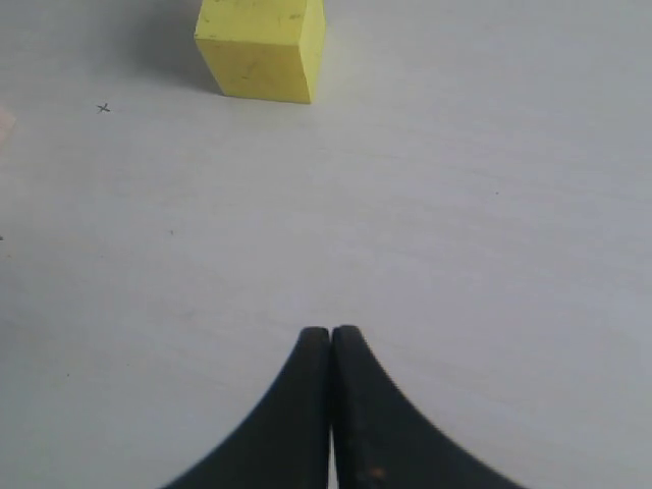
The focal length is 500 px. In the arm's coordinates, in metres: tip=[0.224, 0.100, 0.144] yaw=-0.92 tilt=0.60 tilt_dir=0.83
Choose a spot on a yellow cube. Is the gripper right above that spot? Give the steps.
Yellow cube: at (261, 46)
Spot straight below the gripper: (354, 354)
Gap right in the picture ≈ -0.051 m
Gap up in the picture ≈ 0.164 m
Picture right, in the arm's axes = (cos(yaw), sin(yaw)) = (cos(-0.92), sin(-0.92)) = (0.606, -0.796)
Picture up, in the arm's axes = (-sin(yaw), cos(yaw)) = (0.796, 0.606)
Move = gap right * picture right + gap up * picture up = -0.051 * (0.606, -0.796) + 0.164 * (0.796, 0.606) = (0.100, 0.140) m
Goal = tip + move = (0.224, 0.100) + (0.100, 0.140) = (0.324, 0.240) m
Distance to move = sqrt(0.100^2 + 0.140^2) = 0.172 m
Lined up (within 0.02 m)? 0.172 >= 0.02, so no
